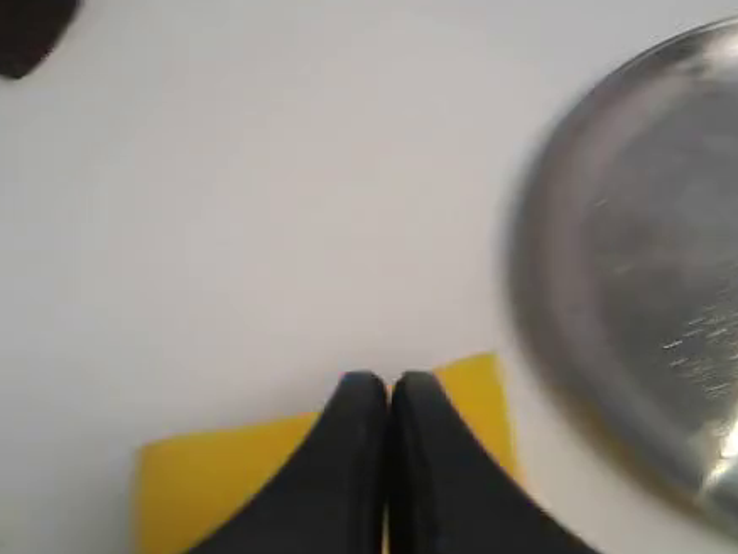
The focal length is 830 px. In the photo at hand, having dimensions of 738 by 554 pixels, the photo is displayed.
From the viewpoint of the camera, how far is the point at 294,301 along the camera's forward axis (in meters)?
0.378

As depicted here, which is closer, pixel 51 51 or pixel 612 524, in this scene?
pixel 612 524

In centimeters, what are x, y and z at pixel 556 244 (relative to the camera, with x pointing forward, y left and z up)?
(36.7, -8.3, 1.5)

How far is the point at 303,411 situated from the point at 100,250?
141 mm

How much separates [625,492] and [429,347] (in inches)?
3.75

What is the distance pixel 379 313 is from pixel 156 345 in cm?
10.1

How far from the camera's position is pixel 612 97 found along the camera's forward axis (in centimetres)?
39.9

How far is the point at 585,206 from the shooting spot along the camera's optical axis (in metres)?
0.372

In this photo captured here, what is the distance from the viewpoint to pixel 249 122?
446mm

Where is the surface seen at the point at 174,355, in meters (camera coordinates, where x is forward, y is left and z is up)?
(0.371, 0.086, -0.035)

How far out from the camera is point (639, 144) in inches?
15.06

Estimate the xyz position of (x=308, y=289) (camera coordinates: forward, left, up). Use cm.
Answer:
(38.0, 2.8, -0.6)

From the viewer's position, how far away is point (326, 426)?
0.099 metres

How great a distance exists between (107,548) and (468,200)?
0.215m

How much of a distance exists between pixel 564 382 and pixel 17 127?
13.11 inches

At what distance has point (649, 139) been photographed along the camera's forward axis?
383mm

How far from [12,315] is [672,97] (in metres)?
0.329

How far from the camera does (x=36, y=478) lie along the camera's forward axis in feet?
1.144

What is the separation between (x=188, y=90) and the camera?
1.533 feet

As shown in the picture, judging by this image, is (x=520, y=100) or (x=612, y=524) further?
(x=520, y=100)

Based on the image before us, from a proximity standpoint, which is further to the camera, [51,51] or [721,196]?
[51,51]
